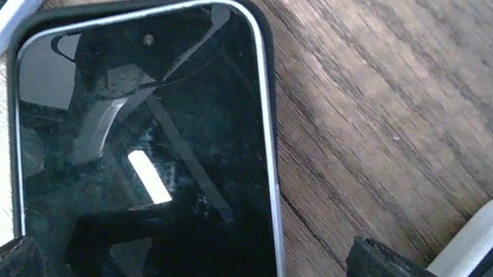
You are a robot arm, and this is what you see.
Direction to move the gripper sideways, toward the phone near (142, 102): left.
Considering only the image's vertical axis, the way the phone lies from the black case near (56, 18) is down.
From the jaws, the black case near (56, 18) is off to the left as seen in the photo.
